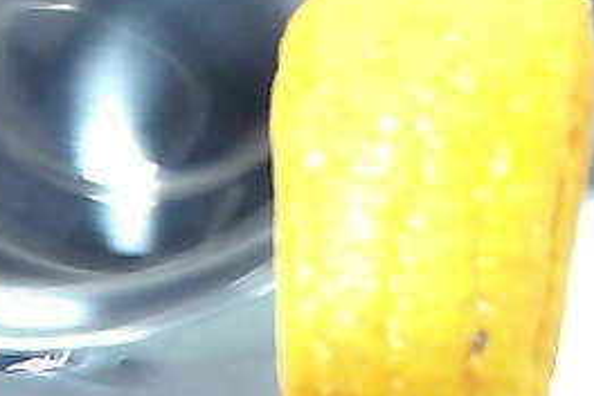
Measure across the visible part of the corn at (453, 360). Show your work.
Physical span ≈ 3.0 cm
Endpoints: (277, 360), (554, 360)
Apparent span = 554 − 277 = 277 px
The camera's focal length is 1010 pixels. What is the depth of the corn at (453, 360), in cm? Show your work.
Depth = focal length × physical span / apparent span = 1010 × 3.0 / 277 = 10.9 cm
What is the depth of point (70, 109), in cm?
36.9
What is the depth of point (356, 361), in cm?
10.4
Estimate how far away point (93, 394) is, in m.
0.392
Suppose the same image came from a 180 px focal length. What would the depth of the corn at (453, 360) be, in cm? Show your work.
Depth = focal length × physical span / apparent span = 180 × 3.0 / 277 = 1.9 cm
